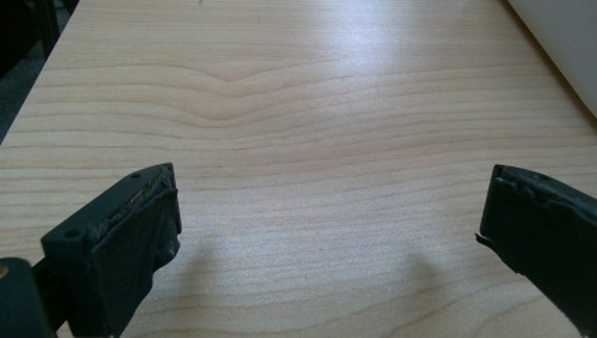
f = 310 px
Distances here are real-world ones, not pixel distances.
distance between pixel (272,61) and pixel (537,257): 13.7 centimeters
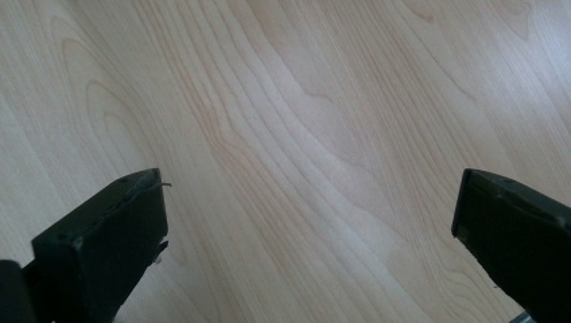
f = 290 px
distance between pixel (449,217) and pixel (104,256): 20.8 centimeters
